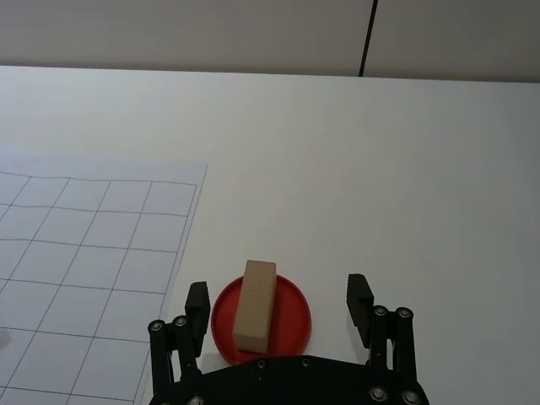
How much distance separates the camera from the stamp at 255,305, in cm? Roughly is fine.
About 20 cm.
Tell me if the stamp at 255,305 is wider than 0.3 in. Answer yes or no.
Yes.
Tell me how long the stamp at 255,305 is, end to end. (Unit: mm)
About 54 mm.
